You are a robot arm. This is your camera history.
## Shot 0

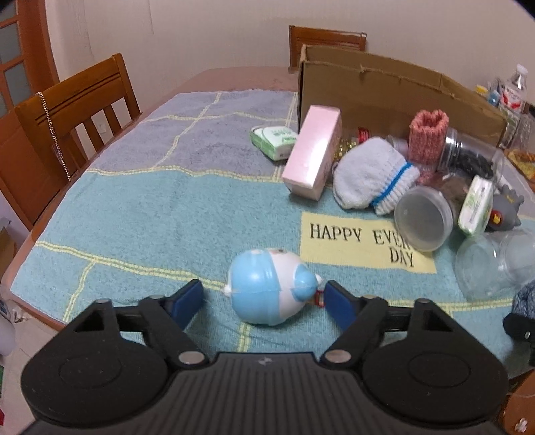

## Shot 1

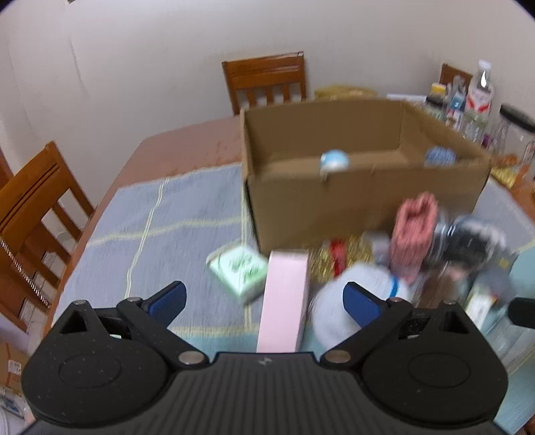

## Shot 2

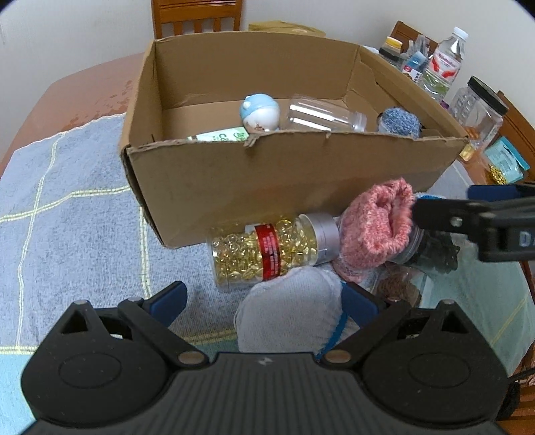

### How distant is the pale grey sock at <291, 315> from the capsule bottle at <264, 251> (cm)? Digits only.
4.4

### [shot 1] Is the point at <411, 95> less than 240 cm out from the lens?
Yep.

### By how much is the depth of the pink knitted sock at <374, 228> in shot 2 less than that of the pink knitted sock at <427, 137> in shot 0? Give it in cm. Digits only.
5.2

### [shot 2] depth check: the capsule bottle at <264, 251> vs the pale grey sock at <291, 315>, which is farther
capsule bottle

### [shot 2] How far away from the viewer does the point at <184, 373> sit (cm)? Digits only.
5.1

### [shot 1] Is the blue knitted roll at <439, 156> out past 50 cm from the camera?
Nope.

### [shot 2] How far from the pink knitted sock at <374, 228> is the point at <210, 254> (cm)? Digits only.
11.0

